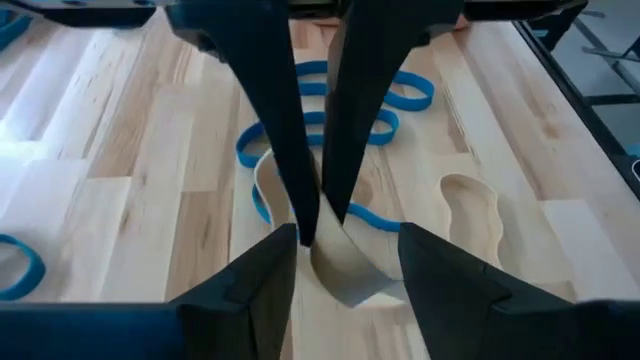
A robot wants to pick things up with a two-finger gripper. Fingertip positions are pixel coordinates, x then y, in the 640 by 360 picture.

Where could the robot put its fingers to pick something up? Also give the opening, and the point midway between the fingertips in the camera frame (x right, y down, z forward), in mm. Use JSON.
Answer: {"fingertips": [[419, 200], [513, 218]], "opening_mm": 79, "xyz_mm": [121, 22, 271]}

